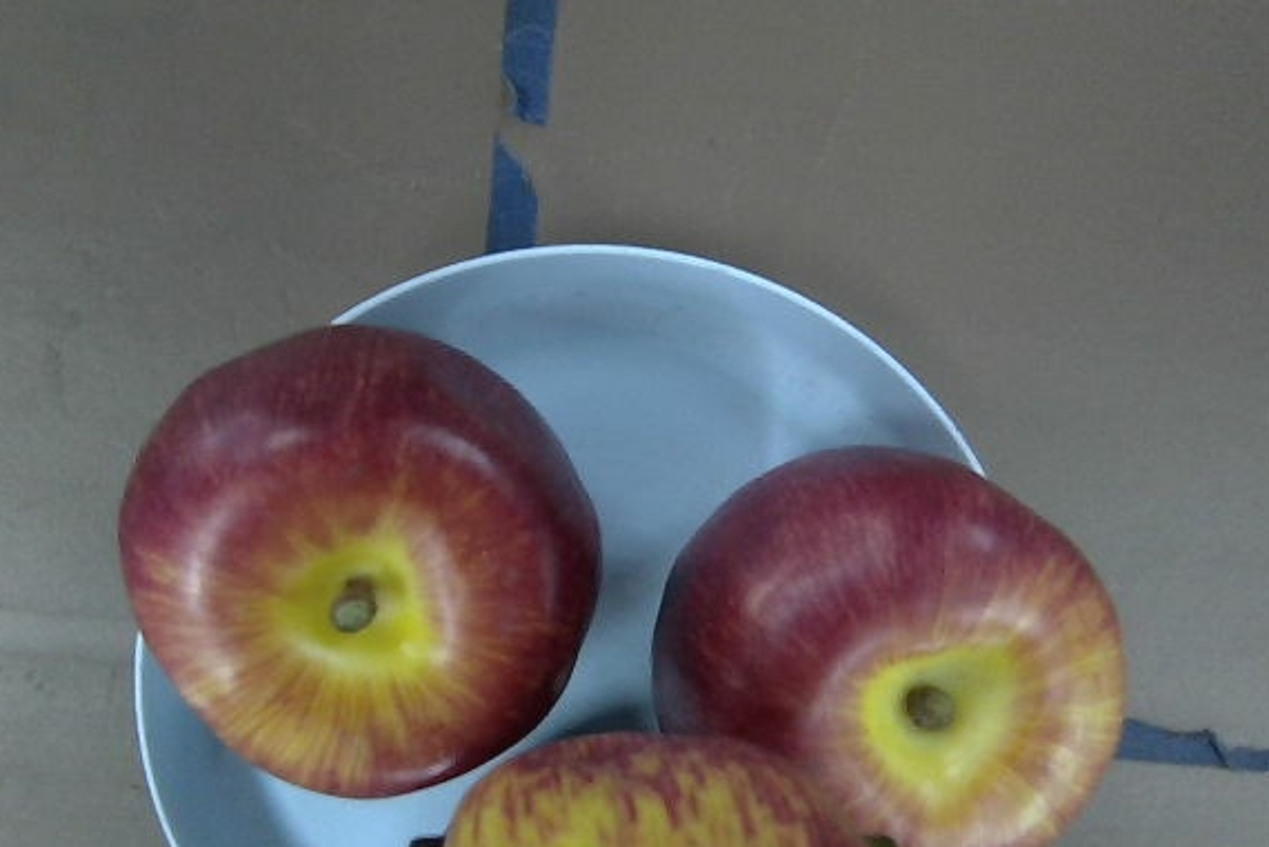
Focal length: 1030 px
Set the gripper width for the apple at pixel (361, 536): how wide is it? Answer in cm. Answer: ~7.0 cm
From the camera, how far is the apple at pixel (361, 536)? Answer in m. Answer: ~0.151 m
